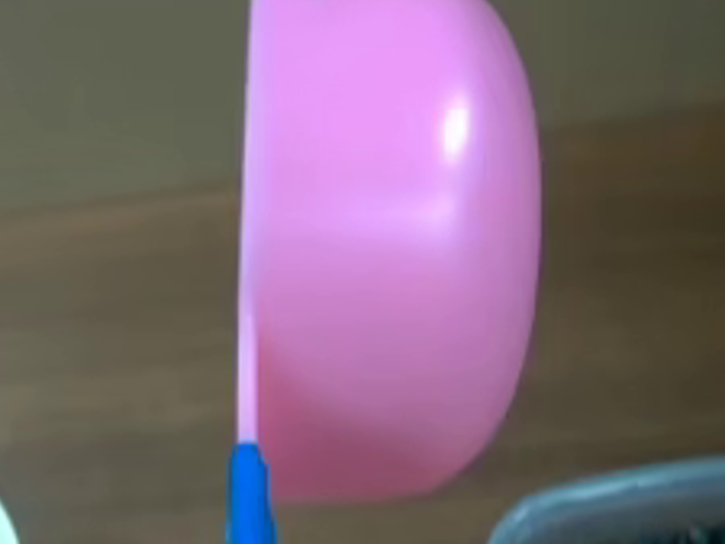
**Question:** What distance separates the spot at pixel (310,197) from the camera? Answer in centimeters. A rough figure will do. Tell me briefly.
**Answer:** 10 cm or so.

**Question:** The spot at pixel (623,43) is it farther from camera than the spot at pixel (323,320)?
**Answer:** Yep.

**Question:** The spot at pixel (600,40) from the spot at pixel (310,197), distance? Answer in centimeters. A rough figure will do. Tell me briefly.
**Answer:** About 57 cm.

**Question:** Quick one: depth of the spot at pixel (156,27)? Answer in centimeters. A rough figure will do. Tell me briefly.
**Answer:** Roughly 58 cm.

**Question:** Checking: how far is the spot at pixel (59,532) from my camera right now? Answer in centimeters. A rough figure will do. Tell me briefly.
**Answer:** Somewhere near 50 cm.

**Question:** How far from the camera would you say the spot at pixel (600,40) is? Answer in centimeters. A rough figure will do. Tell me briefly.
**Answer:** Depth: 63 cm.

